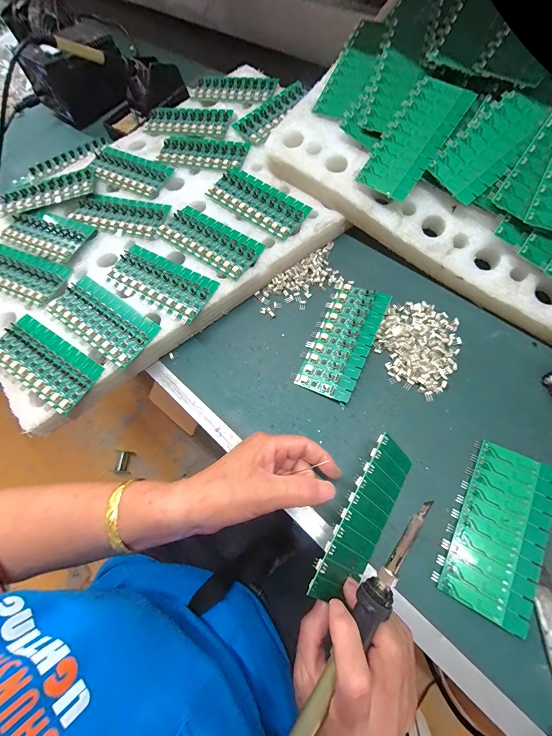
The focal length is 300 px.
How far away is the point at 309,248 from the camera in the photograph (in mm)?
386

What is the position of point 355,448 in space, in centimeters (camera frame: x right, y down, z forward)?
(8.2, 8.3, 30.5)

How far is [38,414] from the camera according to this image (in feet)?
1.036

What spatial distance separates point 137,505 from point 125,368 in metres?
0.162

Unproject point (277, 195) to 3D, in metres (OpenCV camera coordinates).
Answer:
(0.002, -0.229, 0.393)

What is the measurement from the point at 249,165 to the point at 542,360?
44.6 cm

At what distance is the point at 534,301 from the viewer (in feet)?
1.018

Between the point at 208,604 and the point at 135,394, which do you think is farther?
the point at 135,394

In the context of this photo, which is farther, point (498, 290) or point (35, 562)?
point (498, 290)

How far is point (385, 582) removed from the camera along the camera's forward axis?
202 millimetres

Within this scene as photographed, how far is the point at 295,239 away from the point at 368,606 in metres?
0.365

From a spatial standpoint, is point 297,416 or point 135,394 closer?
point 297,416

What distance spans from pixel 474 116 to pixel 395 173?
99 mm

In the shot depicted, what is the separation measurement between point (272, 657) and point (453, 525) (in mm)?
250

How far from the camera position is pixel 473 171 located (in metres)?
0.317

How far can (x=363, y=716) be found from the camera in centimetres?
17.2

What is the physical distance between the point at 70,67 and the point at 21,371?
563 millimetres

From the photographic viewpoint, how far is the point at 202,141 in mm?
453

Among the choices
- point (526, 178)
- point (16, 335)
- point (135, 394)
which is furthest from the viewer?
point (135, 394)

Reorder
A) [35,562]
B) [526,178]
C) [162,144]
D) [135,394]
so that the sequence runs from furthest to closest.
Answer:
[135,394]
[162,144]
[526,178]
[35,562]

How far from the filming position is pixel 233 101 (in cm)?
48.2

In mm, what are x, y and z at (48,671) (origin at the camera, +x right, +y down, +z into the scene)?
(-127, 169, 165)

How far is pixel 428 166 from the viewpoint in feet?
1.070
